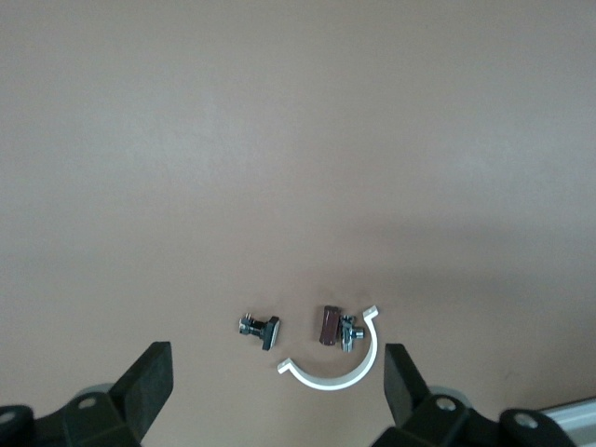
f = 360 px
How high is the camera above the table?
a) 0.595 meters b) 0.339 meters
a) 0.595 meters
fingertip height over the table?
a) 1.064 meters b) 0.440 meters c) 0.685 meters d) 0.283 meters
b) 0.440 meters
